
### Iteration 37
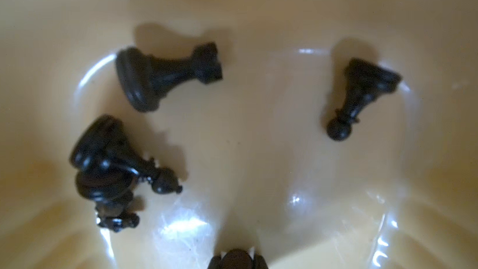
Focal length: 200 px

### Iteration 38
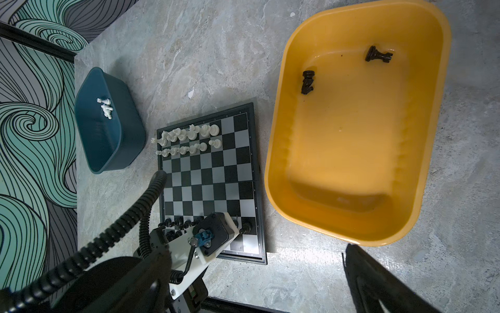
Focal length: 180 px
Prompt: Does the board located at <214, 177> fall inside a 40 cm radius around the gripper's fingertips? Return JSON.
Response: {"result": true}

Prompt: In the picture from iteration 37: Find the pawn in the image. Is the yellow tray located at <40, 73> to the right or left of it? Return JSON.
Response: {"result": "left"}

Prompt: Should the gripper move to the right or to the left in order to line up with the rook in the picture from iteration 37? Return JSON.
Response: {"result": "left"}

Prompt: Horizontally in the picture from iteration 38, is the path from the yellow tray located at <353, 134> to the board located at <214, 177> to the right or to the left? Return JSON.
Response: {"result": "left"}

